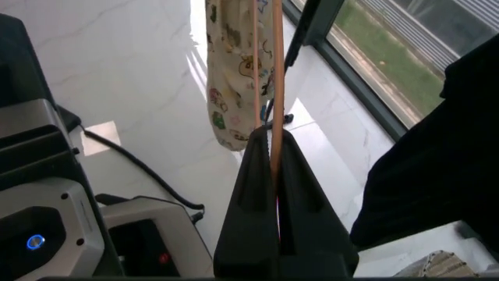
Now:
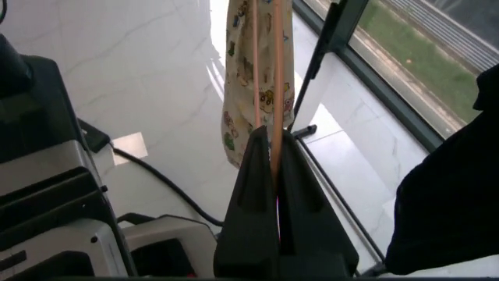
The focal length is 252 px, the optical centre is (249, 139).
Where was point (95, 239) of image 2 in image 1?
[66, 195]
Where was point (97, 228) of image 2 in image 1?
[69, 186]
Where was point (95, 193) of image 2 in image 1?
[66, 154]
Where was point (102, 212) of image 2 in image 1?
[74, 173]
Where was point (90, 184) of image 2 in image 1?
[61, 144]
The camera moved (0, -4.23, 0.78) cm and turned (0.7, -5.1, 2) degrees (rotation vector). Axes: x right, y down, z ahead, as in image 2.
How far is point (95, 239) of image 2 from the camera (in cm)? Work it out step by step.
Same point in image 1: (66, 195)
Lens distortion: small
With the camera's turn undone = (66, 195) rotated by (-0.7, 5.1, -2) degrees = (100, 201)
Disparity in y = 201 - 239 = -38 px
Pixels from centre = 201 - 139 = 62 px
Depth = (focal length * move down - pixels from centre * move ahead) / disparity = (252 * (-4.23) - 62 * 0.78) / (-38) = (-1065.96 - 48.36) / (-38) = -1114.32 / (-38) = 29.3 cm
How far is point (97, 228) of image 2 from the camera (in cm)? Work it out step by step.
Same point in image 1: (69, 186)
Lens distortion: small
With the camera's turn undone = (69, 186) rotated by (-0.7, 5.1, -2) degrees = (102, 192)
Disparity in y = 192 - 228 = -36 px
Pixels from centre = 192 - 139 = 53 px
Depth = (focal length * move down - pixels from centre * move ahead) / disparity = (252 * (-4.23) - 53 * 0.78) / (-36) = (-1065.96 - 41.34) / (-36) = -1107.3 / (-36) = 30.8 cm
